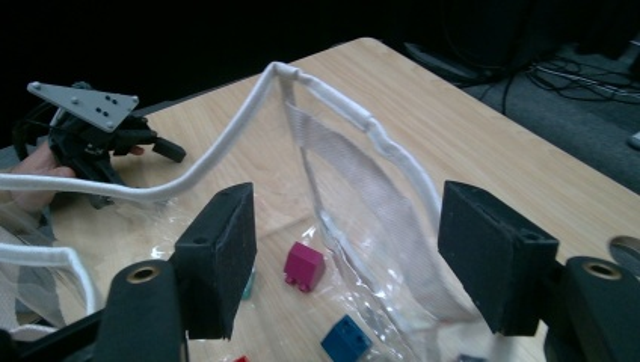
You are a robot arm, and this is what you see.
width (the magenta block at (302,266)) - 3.7 centimetres
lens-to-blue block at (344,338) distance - 26.5 centimetres
